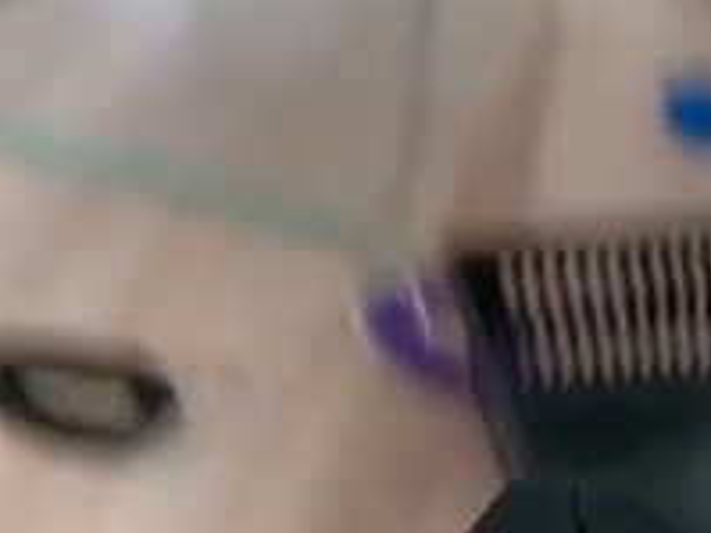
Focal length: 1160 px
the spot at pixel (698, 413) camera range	36.4 centimetres
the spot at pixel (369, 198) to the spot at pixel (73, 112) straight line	12.3 centimetres
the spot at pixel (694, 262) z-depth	36.1 centimetres
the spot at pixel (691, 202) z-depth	45.0 centimetres
